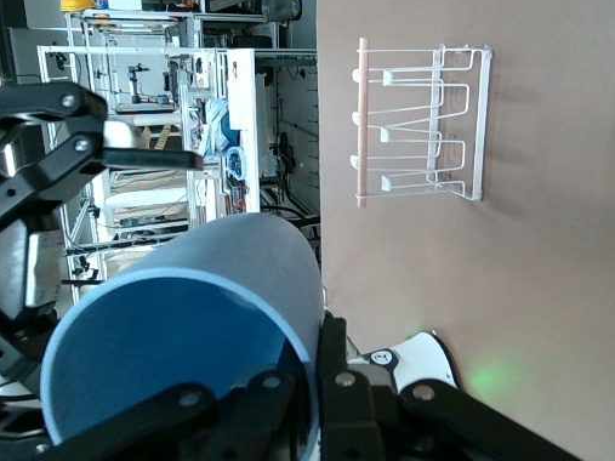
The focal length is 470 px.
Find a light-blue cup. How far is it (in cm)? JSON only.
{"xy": [205, 312], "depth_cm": 20.4}
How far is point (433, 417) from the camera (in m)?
0.101
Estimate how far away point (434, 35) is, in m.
0.813
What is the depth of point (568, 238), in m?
0.584
